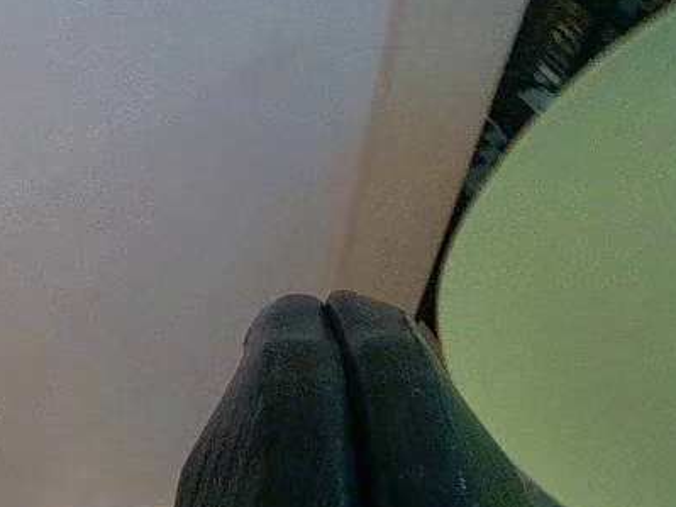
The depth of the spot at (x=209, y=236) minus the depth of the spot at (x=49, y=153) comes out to 11.3 cm.
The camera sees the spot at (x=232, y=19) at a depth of 41.6 cm.
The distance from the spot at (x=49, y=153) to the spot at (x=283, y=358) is 40.4 cm.
